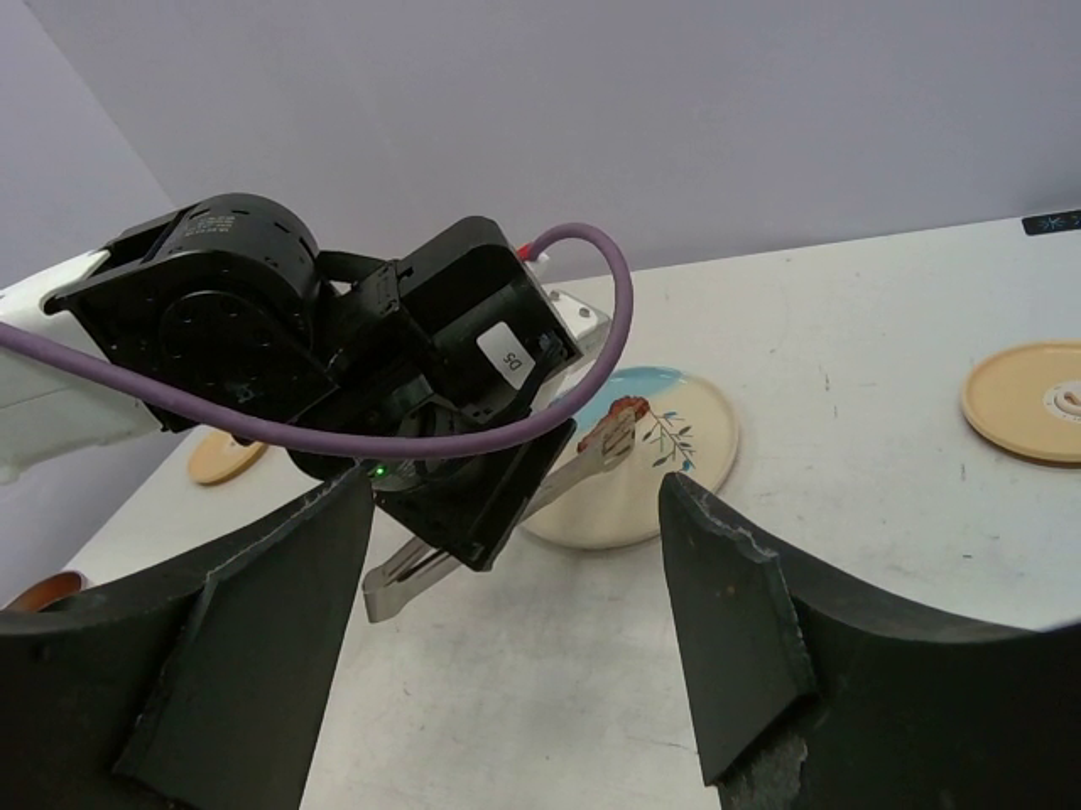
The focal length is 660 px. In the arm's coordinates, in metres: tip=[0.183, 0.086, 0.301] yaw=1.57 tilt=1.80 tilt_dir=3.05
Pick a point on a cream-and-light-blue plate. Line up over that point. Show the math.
Cream-and-light-blue plate: pixel (688, 431)
Spot straight below the gripper: below the image
Gap right in the image: about 0.029 m
Gap up in the image: about 0.327 m
Image right, in the arm's axes = (cos(yaw), sin(yaw)) = (cos(1.57), sin(1.57)) = (0.001, 1.000)
Image up, in the arm's axes = (-sin(yaw), cos(yaw)) = (-1.000, 0.001)
Move = gap right * image right + gap up * image up = 0.029 * (0.001, 1.000) + 0.327 * (-1.000, 0.001) = (-0.327, 0.029) m
Goal = tip + move = (0.183, 0.086) + (-0.327, 0.029) = (-0.144, 0.115) m
Length of the move = sqrt((-0.327)^2 + 0.029^2) = 0.328 m
Lined up before moving (within 0.02 m)? 0.328 >= 0.02, so no
